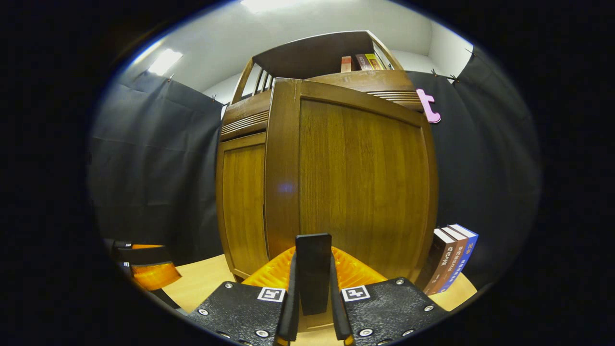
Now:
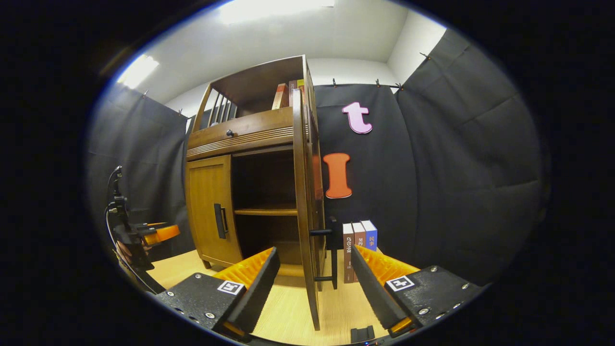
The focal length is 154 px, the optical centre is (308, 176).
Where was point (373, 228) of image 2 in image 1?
[472, 234]
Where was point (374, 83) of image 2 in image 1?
[430, 72]
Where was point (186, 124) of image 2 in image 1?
[221, 110]
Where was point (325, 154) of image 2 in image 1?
hidden
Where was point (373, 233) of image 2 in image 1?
[473, 240]
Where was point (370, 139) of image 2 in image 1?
[440, 129]
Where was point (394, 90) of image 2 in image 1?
[450, 81]
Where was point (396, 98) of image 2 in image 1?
[456, 90]
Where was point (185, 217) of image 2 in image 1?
[214, 212]
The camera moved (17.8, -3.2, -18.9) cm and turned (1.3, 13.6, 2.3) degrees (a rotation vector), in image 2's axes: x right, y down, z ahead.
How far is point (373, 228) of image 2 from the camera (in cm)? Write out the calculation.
Same point in image 1: (472, 234)
Lens distortion: too large to triangulate
Depth by eye ~ 49.1 cm
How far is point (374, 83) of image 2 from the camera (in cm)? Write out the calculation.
Same point in image 1: (430, 72)
Lens distortion: too large to triangulate
Depth by eye ~ 104.8 cm
